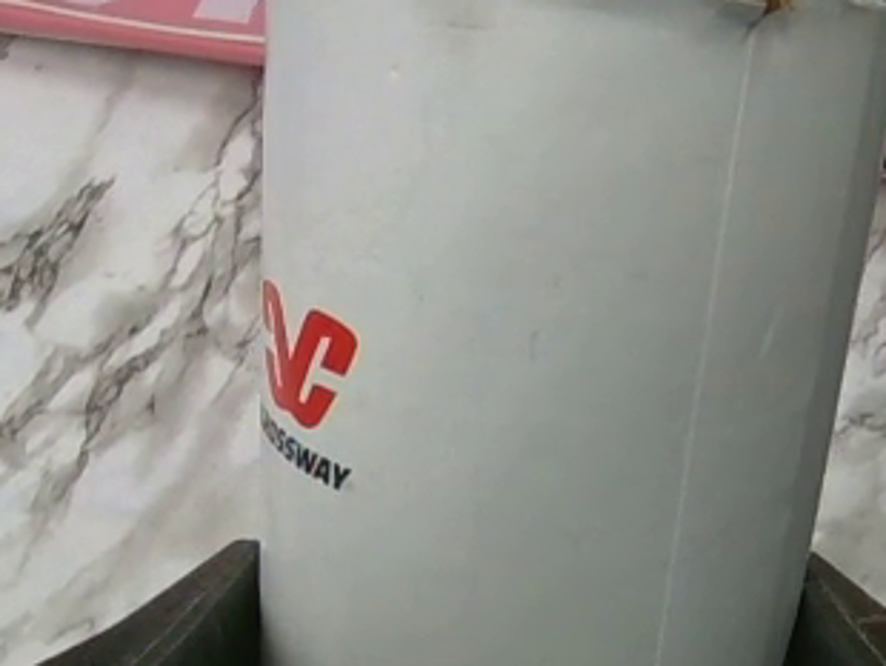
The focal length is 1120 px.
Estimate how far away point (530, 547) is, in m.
0.10
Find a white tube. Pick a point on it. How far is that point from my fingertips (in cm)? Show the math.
Where the fingertips would meet: pixel (531, 572), depth ≈ 14.9 cm
White tube: pixel (567, 195), depth ≈ 8.9 cm
Forward = object depth − fingertip depth = 8.9 − 14.9 = -6.0 cm
Right of the fingertips ≈ 0.5 cm
Down from the fingertips ≈ -3.7 cm
Straight-line distance = √(forward² + right² + down²) = √((-6.0)² + 0.5² + (-3.7)²) = 7.1 cm
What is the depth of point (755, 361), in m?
0.10
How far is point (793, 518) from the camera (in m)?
0.11
